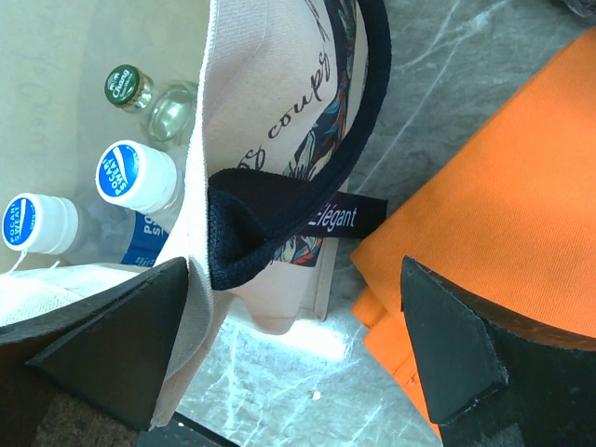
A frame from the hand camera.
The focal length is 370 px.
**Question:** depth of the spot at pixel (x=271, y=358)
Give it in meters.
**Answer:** The camera is 0.341 meters from the spot at pixel (x=271, y=358).

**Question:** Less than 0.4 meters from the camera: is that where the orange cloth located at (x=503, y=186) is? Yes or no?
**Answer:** Yes.

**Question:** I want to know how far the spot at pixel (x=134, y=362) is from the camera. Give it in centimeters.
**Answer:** Approximately 10.5 centimeters.

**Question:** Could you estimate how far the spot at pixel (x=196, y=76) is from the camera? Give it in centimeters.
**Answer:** Depth: 33.1 centimeters.

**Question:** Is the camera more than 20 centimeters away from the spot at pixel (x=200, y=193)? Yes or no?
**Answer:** No.

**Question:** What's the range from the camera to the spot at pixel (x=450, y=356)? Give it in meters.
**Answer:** 0.093 meters or so.

